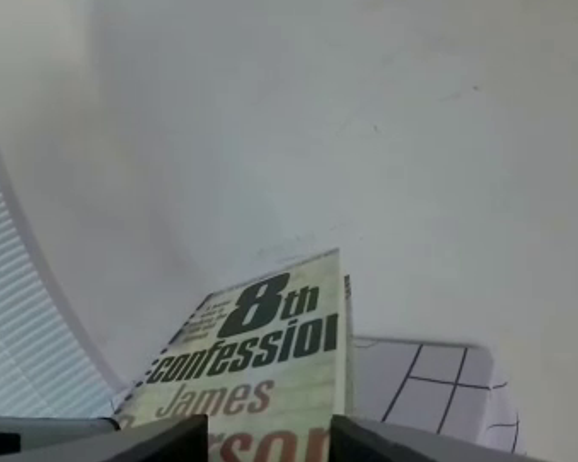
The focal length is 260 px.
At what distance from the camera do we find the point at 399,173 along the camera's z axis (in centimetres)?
23.3

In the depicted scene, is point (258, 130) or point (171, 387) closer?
point (171, 387)

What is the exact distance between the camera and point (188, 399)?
0.11 m

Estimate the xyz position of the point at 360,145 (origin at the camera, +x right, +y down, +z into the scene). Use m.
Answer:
(0.068, -0.083, 0.248)

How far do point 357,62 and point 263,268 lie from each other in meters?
0.30

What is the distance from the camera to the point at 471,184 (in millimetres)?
197

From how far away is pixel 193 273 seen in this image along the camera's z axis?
571 millimetres

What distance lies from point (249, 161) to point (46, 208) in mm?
472

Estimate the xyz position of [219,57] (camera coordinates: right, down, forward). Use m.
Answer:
(-0.083, -0.224, 0.306)

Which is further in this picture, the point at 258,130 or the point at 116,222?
the point at 116,222

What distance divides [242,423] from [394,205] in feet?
0.74

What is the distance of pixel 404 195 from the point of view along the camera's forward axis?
236 mm

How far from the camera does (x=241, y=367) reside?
118 mm

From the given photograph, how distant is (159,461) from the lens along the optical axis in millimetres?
48

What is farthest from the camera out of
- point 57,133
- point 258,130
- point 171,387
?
point 57,133

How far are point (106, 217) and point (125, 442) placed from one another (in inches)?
23.72

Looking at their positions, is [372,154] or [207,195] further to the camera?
[207,195]

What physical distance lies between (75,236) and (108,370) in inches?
12.02

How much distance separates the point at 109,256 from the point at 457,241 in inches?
24.40

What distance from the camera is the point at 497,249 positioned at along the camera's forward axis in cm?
19.5

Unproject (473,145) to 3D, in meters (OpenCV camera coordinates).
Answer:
(0.145, -0.074, 0.187)

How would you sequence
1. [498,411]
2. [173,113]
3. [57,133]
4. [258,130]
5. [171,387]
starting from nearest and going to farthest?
1. [171,387]
2. [498,411]
3. [258,130]
4. [173,113]
5. [57,133]

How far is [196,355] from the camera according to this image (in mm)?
138
